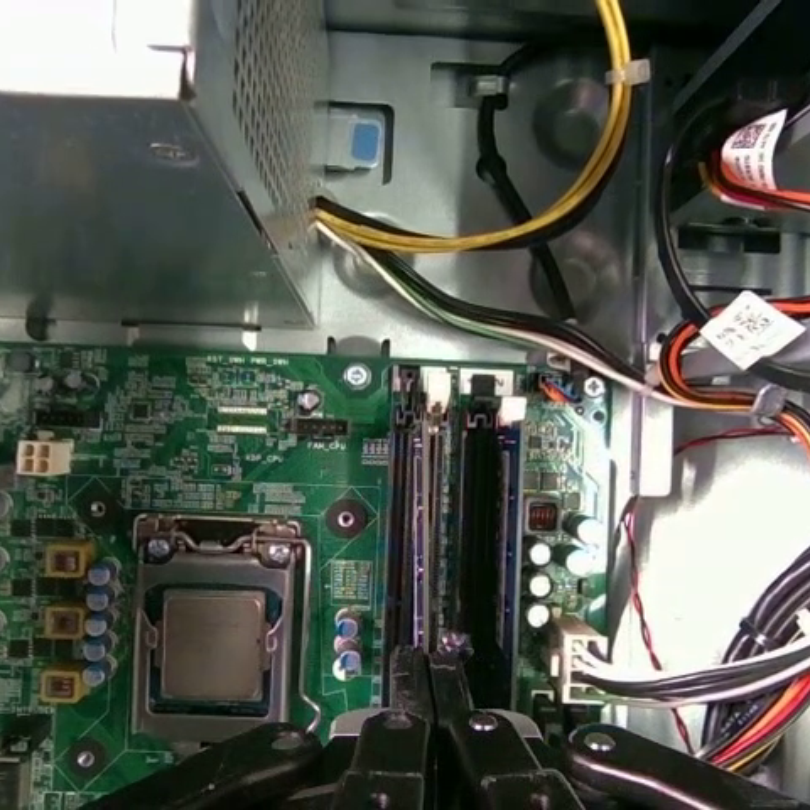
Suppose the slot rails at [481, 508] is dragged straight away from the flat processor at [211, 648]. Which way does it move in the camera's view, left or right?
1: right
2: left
1
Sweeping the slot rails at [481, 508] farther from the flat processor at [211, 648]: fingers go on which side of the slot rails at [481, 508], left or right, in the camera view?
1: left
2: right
1
